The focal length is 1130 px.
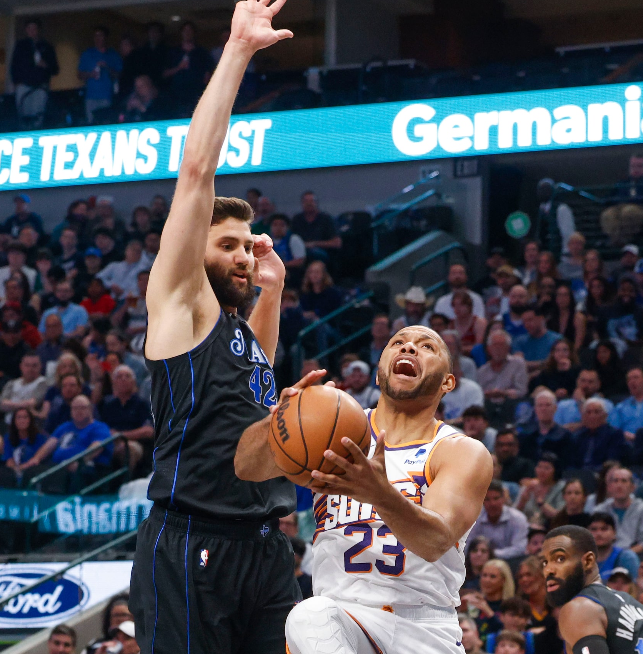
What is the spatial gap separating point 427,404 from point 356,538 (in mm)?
566

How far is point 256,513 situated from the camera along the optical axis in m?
3.71

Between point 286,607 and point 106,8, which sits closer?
point 286,607

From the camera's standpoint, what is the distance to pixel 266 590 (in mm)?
3746

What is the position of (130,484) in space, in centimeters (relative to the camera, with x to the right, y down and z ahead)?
(-180, 149, 1064)

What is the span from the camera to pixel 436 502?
3.59 metres

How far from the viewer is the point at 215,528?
3.70m

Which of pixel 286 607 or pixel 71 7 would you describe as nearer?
pixel 286 607

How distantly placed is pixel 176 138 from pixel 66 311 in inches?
138

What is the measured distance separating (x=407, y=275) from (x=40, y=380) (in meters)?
5.39

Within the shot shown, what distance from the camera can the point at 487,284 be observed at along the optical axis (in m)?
14.2

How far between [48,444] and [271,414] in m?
8.90

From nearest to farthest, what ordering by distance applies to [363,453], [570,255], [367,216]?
[363,453] < [570,255] < [367,216]

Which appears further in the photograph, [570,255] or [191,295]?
[570,255]

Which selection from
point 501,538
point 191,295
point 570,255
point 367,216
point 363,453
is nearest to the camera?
point 363,453

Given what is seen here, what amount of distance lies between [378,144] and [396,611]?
42.5ft

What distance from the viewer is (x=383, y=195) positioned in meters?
17.5

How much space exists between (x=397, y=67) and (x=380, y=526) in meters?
14.4

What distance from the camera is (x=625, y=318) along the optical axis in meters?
12.2

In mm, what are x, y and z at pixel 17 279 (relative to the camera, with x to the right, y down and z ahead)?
(-4095, -644, 15258)

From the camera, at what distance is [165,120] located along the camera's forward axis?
16.9 m

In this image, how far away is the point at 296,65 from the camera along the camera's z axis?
69.2ft

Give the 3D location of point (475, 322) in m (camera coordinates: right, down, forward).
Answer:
(1.73, -0.05, 12.66)
